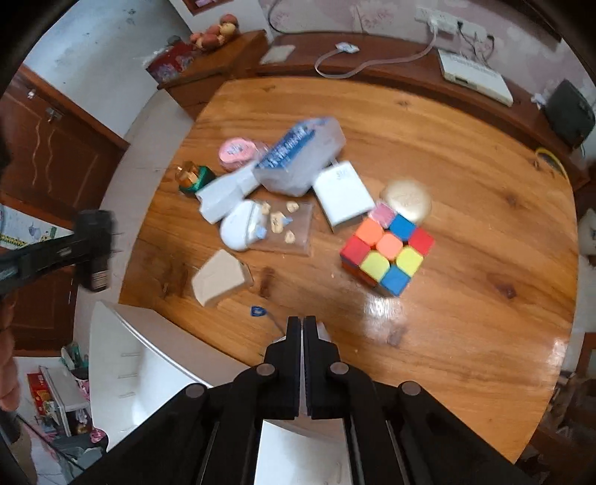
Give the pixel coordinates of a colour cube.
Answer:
(387,254)

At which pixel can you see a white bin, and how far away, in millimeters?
(149, 373), 211 millimeters

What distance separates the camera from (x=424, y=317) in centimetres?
17.2

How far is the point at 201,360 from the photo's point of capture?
0.155m

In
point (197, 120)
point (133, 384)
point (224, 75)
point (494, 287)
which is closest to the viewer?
point (494, 287)

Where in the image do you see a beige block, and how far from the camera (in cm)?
[220, 278], 19.2 cm

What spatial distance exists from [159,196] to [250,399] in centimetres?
29.1

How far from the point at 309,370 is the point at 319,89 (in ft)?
1.029

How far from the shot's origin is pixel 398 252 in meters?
0.137

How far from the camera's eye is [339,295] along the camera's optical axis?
19.0 cm

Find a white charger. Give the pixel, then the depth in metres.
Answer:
(343, 196), 0.176 metres

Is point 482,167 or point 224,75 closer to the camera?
point 482,167

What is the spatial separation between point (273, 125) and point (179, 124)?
152.1 cm

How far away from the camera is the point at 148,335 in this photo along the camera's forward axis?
148mm

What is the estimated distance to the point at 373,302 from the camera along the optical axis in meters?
0.183

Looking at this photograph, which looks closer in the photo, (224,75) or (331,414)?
(331,414)

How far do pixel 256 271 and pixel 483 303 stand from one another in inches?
8.53

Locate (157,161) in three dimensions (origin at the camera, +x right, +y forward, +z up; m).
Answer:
(-0.947, 1.191, 0.672)

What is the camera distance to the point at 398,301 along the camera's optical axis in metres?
0.179

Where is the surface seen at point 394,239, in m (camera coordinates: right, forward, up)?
(0.060, 0.138, 0.015)

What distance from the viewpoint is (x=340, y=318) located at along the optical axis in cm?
18.6
